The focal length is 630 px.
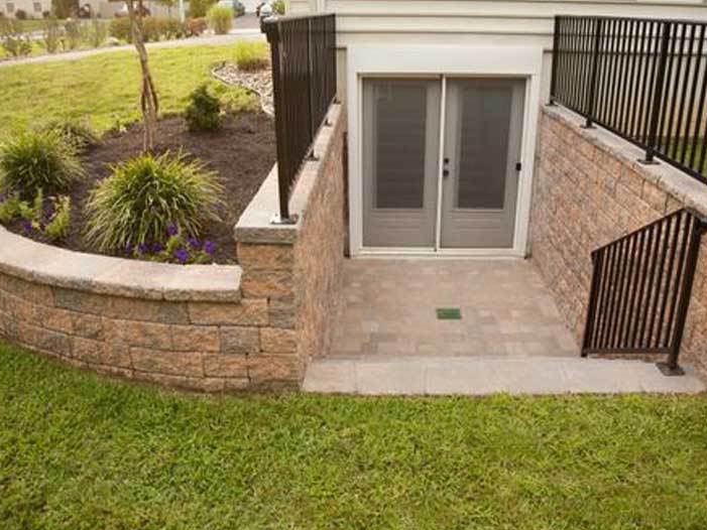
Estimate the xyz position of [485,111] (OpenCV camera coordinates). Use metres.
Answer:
(1.54, -1.79, 7.31)

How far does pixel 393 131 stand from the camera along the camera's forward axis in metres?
7.42

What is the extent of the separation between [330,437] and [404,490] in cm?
53

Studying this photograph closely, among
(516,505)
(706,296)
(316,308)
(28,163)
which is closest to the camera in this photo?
(516,505)

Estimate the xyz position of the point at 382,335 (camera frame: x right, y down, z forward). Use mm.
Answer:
(276, 658, 5956)

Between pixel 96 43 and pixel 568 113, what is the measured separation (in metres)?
17.2

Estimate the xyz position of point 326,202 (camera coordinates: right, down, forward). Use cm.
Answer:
(-23, -54, 541)

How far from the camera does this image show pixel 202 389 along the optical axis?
385cm

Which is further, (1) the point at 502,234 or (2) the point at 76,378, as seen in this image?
(1) the point at 502,234

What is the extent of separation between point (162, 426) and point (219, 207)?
7.80 ft

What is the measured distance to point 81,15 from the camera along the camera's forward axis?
139ft

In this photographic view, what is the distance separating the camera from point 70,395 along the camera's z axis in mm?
3769

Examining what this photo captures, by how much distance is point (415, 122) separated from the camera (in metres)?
7.38

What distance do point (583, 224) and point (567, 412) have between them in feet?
9.52

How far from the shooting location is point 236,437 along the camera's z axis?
3439 millimetres

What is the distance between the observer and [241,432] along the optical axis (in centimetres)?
348

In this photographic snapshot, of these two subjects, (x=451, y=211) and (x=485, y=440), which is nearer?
(x=485, y=440)

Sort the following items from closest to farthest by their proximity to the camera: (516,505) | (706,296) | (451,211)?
1. (516,505)
2. (706,296)
3. (451,211)

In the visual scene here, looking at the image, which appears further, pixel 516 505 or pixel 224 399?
pixel 224 399

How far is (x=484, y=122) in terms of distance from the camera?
24.1ft

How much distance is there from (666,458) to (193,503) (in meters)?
2.37

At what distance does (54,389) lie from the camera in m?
3.82

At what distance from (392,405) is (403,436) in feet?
0.92
